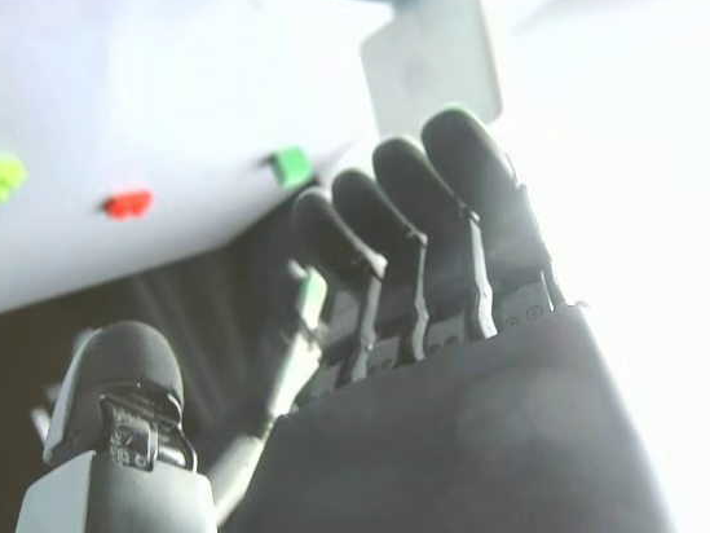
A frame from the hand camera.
far object the spot at pixel [79, 53] vs the spot at pixel [642, 313]: The spot at pixel [642, 313]
the spot at pixel [25, 228] camera depth: 37 centimetres
the spot at pixel [177, 67] z distance from camera: 26 centimetres
farther from viewpoint the spot at pixel [217, 49] vs the spot at pixel [5, 305]: The spot at pixel [5, 305]
